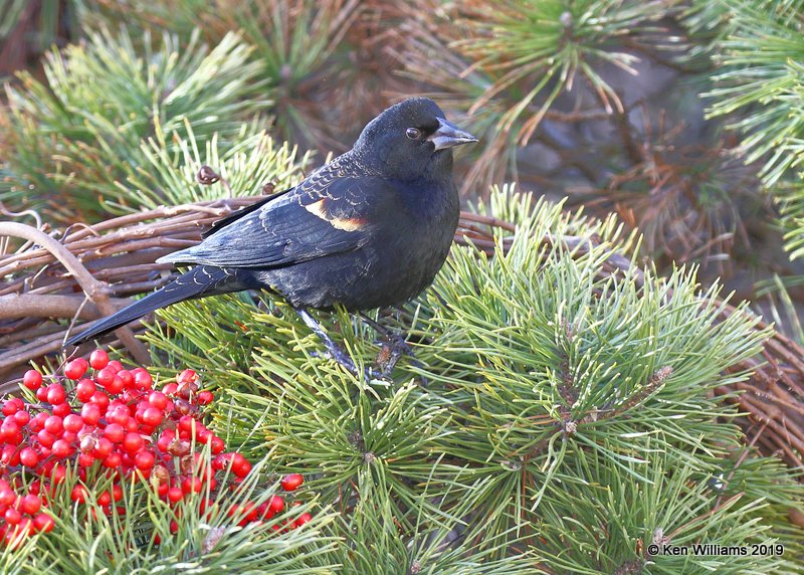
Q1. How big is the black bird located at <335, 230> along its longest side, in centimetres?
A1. Estimated 20.5 centimetres.

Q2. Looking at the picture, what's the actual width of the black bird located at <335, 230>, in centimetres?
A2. Somewhere near 8.9 centimetres.

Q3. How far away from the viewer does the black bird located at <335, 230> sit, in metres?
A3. 0.589 metres from the camera.

